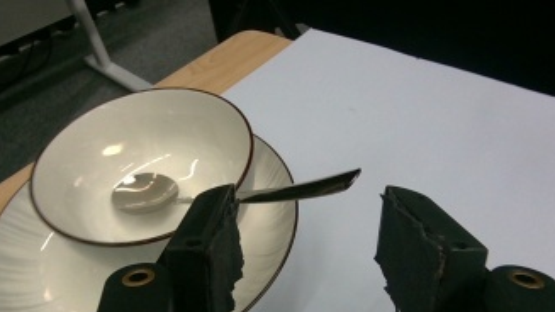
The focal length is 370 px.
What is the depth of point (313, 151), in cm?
28.4
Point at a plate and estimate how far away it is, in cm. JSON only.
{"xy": [46, 270], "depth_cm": 21.3}
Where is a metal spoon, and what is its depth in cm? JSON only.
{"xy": [146, 192], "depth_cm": 22.3}
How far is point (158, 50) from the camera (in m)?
1.65
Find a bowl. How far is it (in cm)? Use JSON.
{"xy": [173, 133], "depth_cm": 22.8}
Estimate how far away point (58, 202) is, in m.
0.18
